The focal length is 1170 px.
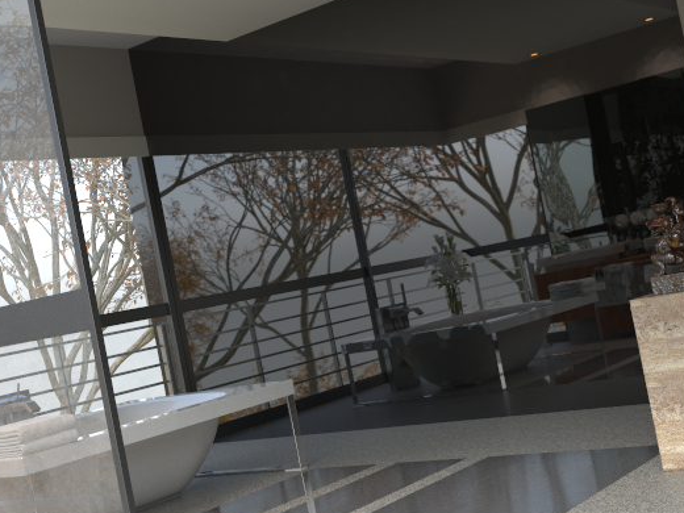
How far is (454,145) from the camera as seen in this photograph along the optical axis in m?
7.17

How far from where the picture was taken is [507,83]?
22.8ft

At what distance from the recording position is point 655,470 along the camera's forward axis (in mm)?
4813

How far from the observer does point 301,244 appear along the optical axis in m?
7.89

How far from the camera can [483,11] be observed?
6.98 metres

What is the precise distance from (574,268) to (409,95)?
149 cm

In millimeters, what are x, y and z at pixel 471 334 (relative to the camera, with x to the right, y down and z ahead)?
(790, 480, 7218)

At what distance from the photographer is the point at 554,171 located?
22.4 feet

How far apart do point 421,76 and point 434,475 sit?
2.72m

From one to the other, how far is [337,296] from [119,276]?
16601mm

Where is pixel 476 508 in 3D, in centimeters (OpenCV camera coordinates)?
(53, 100, 468)

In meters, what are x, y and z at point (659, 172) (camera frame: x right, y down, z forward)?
(1.72, -0.45, 6.48)

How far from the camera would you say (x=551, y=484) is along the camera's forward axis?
4890 millimetres

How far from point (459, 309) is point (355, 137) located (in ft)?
4.28

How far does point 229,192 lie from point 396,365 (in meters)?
1.75

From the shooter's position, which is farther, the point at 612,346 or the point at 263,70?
the point at 263,70

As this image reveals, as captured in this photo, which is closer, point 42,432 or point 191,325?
point 42,432

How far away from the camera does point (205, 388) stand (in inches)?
335

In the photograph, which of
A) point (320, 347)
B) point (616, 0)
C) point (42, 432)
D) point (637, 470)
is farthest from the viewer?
point (320, 347)

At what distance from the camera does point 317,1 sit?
7522 mm

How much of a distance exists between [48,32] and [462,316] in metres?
3.32

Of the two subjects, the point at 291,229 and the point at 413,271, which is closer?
the point at 413,271

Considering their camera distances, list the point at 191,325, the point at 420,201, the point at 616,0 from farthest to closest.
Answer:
the point at 191,325 > the point at 420,201 > the point at 616,0
